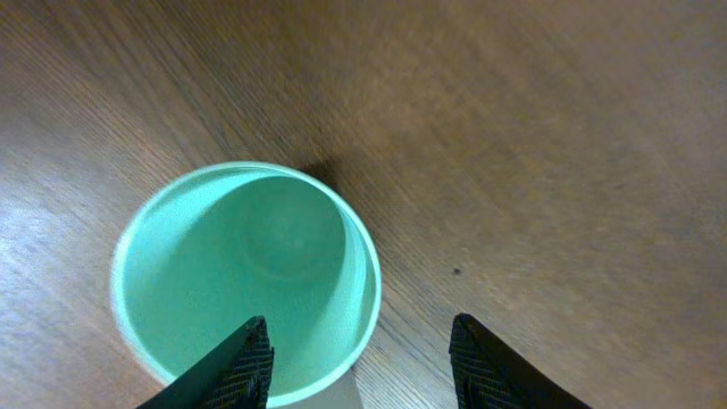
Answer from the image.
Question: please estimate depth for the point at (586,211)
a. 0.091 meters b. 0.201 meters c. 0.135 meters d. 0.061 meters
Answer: b.

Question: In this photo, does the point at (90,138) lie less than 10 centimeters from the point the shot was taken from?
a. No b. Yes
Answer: a.

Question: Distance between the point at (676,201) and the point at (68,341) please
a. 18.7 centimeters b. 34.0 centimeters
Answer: b.

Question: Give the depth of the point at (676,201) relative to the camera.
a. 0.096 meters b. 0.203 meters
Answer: b.

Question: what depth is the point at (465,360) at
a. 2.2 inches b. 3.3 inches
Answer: b.

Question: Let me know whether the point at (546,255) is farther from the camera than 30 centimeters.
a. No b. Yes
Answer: a.

